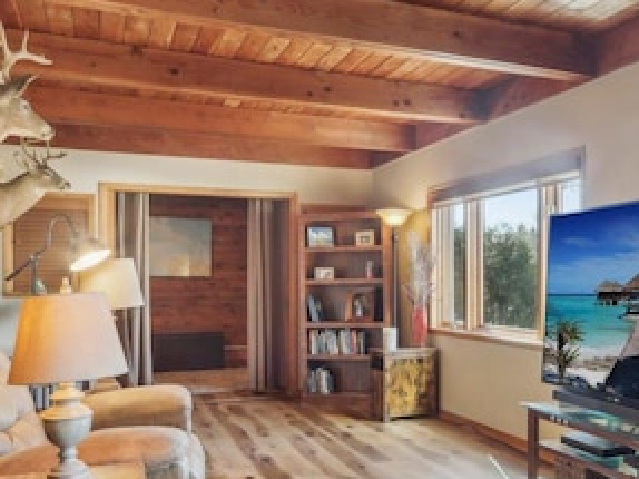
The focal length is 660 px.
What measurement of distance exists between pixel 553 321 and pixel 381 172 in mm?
3450

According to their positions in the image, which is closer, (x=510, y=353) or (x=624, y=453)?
(x=624, y=453)

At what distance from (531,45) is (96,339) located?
8.78 feet

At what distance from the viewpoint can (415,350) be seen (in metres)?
5.28

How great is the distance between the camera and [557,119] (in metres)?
3.94

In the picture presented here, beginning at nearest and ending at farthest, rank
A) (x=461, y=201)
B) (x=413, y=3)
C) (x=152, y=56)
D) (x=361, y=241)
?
(x=413, y=3), (x=152, y=56), (x=461, y=201), (x=361, y=241)

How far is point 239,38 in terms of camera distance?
3917 millimetres

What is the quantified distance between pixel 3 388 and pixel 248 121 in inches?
118

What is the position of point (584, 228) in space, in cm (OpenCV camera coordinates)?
(131, -5, 310)

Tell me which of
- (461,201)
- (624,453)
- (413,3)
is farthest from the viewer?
(461,201)

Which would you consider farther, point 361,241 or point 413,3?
point 361,241

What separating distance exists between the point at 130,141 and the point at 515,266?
3461mm

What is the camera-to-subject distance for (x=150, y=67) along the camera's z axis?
4.13m

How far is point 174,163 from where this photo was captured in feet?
20.3

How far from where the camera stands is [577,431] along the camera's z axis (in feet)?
10.2

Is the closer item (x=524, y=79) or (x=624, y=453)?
(x=624, y=453)

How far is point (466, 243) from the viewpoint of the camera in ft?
16.7

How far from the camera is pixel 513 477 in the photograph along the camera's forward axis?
3.61 meters

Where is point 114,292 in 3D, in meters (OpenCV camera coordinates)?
(-1.31, 0.36, 4.49)

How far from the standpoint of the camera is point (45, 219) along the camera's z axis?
20.9ft

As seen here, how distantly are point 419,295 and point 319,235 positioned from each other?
125 centimetres

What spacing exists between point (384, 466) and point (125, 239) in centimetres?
385

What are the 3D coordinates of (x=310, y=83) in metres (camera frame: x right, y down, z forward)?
(-0.03, -1.02, 4.45)
